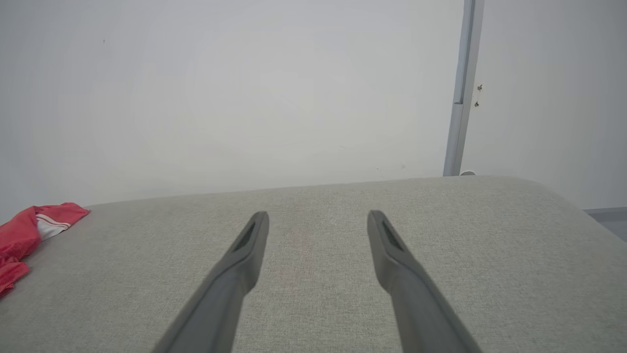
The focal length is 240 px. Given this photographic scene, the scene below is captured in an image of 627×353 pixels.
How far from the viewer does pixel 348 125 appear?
0.584 m

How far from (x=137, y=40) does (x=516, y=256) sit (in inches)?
30.50

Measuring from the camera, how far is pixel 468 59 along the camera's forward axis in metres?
0.529

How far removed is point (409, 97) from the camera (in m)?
0.543

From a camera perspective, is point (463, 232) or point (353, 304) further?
point (463, 232)

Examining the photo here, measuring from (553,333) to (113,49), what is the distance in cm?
85.5

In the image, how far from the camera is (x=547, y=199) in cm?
35.8

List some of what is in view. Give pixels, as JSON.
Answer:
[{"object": "garment", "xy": [29, 232]}]

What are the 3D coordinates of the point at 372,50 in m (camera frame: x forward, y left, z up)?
(0.505, -0.124, 0.258)

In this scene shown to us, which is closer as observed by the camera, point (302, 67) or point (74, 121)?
point (302, 67)

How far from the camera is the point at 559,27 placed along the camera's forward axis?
1.613 ft

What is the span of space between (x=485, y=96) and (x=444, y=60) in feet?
0.532

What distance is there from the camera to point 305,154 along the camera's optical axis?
0.627 meters

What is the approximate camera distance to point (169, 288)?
0.938 feet

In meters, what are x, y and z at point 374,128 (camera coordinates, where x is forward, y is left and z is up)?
(0.582, -0.149, 0.111)

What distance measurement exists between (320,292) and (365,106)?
430 mm

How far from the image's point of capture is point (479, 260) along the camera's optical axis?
267mm

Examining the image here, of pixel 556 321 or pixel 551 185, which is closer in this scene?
pixel 556 321
